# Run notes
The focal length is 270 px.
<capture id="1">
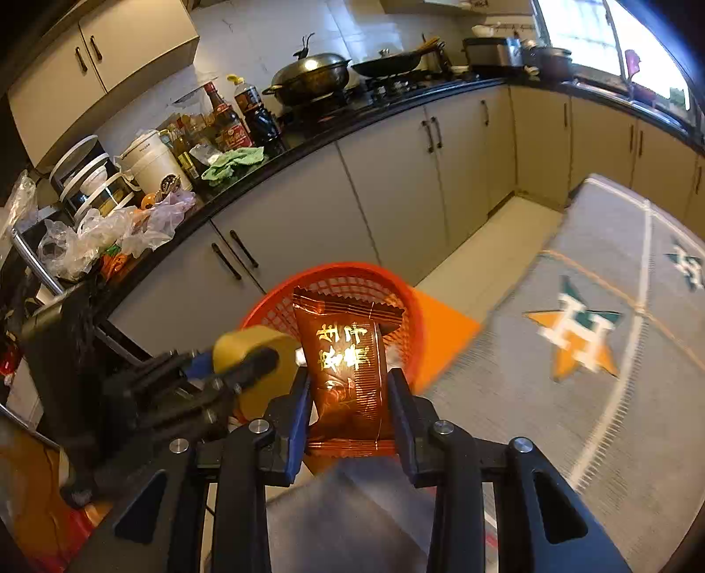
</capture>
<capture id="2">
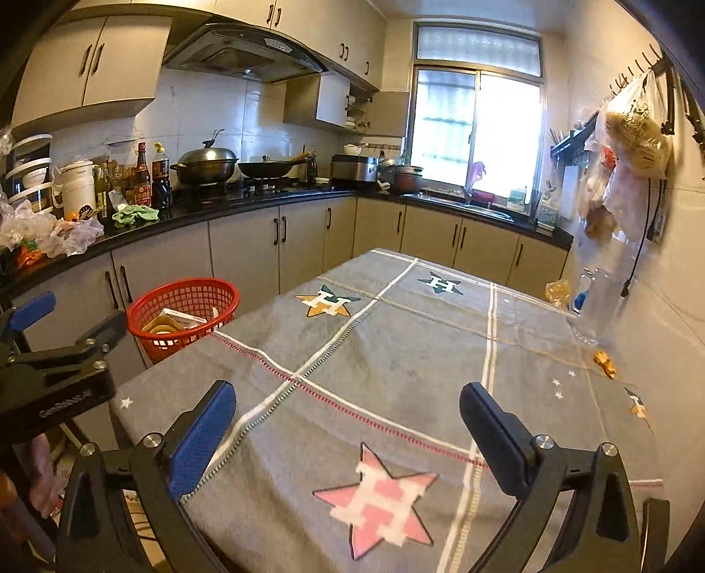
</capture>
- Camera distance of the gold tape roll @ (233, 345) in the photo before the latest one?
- 17.5 centimetres.
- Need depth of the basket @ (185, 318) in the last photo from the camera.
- 41.9 centimetres.
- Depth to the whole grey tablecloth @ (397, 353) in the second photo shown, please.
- 34.7 centimetres.
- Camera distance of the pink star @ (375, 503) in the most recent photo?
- 17.0 centimetres.
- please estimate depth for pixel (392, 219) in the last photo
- 169.0 centimetres.
